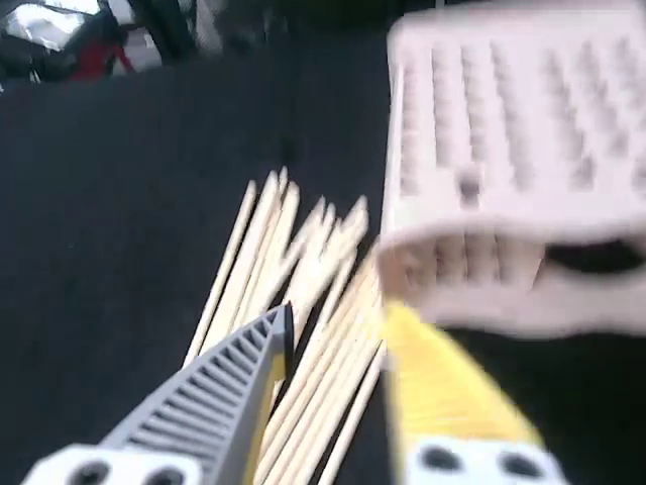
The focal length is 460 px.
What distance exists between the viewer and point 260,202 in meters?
0.293

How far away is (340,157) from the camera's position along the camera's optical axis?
30.2 cm

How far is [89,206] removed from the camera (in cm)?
32.8

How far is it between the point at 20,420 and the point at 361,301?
0.195 metres

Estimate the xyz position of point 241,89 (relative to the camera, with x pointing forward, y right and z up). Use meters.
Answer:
(0.363, -0.056, 0.116)

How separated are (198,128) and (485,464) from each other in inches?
12.64

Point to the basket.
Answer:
(506,153)

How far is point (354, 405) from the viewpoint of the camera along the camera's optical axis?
21.4 centimetres

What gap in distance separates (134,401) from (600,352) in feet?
0.744

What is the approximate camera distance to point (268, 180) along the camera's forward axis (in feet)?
0.993

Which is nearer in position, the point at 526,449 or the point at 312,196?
the point at 526,449

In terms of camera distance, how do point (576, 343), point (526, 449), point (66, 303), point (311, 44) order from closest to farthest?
point (526, 449) → point (576, 343) → point (66, 303) → point (311, 44)

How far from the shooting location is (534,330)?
21.6 centimetres

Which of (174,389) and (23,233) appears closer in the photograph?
(174,389)

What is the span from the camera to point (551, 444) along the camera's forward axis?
191 mm

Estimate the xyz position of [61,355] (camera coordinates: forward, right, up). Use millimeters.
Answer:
(265, -144, -68)

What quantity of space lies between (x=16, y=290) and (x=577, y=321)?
326 mm

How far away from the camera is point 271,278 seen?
260 mm
